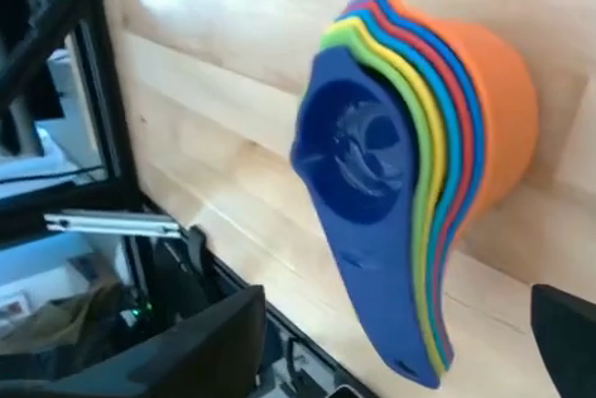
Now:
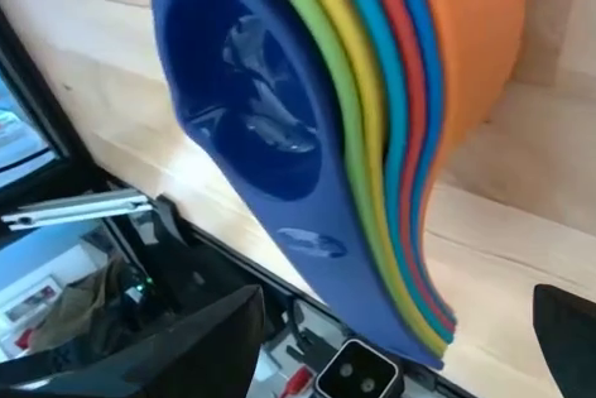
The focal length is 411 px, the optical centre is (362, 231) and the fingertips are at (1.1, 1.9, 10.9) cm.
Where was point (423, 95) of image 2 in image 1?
[471, 164]
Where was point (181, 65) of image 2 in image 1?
[308, 121]
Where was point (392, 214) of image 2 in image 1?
[432, 245]
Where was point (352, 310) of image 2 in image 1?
[380, 319]
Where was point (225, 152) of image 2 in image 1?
[318, 185]
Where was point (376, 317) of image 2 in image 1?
[399, 324]
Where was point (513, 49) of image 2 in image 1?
[528, 154]
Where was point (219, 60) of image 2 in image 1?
[333, 124]
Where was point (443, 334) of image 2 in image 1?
[444, 360]
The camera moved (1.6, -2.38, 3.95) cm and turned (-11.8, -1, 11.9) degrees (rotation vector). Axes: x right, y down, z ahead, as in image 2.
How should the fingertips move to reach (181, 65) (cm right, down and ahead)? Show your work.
Match in image 1: (308, 121)
Lens distortion: small
Without the rotation = (308, 121) rotated by (11.8, 1, -11.9) degrees = (279, 39)
Disparity in x = 279 - 181 = 98 px
Pixels from centre = 279 - 362 = -83 px
Depth = (focal length · move right - pixels from centre · move ahead) / disparity = (411 · 1.6 - (-83) · 3.95) / 98 = (657.6 - (-327.85)) / 98 = 985.45 / 98 = 10.1 cm
Right of the camera = (x - centre x) · depth / focal length = (181 - 362) · 10.1 / 411 = -4.4 cm
Down from the camera = (y - centre y) · depth / focal length = (65 - 231) · 10.1 / 411 = -4.1 cm
From the fingertips = (right, down, depth) - fingertips = (-4.4, -4.1, 10.1) - (1.1, 1.9, 10.9) = (-5.5, -6.0, -0.8) cm
Between the fingers? no
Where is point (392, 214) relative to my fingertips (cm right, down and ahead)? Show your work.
Match in image 1: (432, 245)
Lens distortion: small
Without the rotation = (432, 245) rotated by (11.8, 1, -11.9) degrees = (433, 144)
Disparity in y = 144 - 214 = -70 px
Pixels from centre = 144 - 231 = -87 px
Depth = (focal length · move down - pixels from centre · move ahead) / disparity = (411 · (-2.38) - (-87) · 3.95) / (-70) = (-978.18 - (-343.65)) / (-70) = -634.53 / (-70) = 9.1 cm
Right of the camera = (x - centre x) · depth / focal length = (392 - 362) · 9.1 / 411 = 0.7 cm
Down from the camera = (y - centre y) · depth / focal length = (214 - 231) · 9.1 / 411 = -0.4 cm
From the fingertips = (right, down, depth) - fingertips = (0.7, -0.4, 9.1) - (1.1, 1.9, 10.9) = (-0.4, -2.3, -1.8) cm
Between the fingers? no
